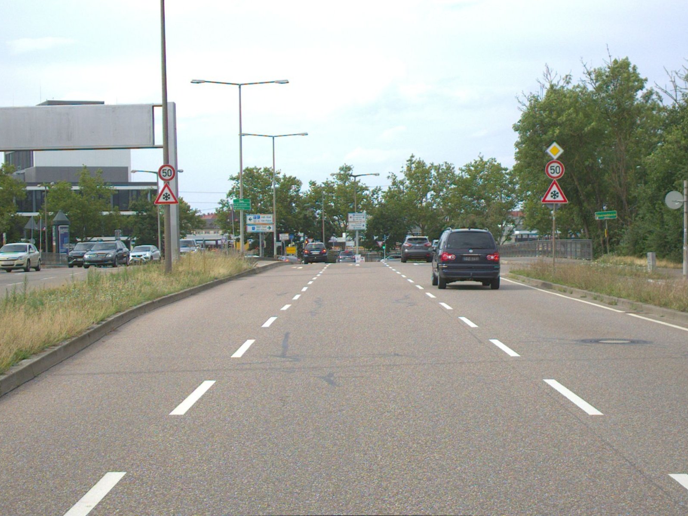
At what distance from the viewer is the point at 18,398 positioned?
535 inches

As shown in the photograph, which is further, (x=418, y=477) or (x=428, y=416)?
(x=428, y=416)

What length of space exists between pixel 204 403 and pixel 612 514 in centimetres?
580

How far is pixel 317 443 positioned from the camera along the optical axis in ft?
35.3

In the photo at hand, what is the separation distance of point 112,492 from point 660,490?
326cm

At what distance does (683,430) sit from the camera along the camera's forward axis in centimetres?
1149

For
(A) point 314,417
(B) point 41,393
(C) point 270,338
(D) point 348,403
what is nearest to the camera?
(A) point 314,417

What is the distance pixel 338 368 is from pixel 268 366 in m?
0.85

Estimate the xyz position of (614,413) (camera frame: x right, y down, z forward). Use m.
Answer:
(2.30, 1.31, 12.52)

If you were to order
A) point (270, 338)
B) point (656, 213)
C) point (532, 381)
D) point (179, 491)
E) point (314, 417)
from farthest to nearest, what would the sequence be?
point (656, 213) → point (270, 338) → point (532, 381) → point (314, 417) → point (179, 491)

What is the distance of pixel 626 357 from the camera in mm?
18304

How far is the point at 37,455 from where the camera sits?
10.1 m

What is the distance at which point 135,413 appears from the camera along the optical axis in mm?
12365

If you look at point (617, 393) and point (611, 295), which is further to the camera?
point (611, 295)

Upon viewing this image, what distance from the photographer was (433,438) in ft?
36.0

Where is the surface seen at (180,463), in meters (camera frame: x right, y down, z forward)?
(-1.09, 1.35, 9.79)

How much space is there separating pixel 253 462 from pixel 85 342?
9.48 m

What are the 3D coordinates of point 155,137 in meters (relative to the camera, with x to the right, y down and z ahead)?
(-7.72, -4.92, 60.54)

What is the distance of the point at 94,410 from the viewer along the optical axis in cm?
1267

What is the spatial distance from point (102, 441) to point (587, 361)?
829 centimetres

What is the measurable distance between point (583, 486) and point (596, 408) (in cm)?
397

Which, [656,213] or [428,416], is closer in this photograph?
[428,416]

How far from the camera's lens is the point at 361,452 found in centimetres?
1028
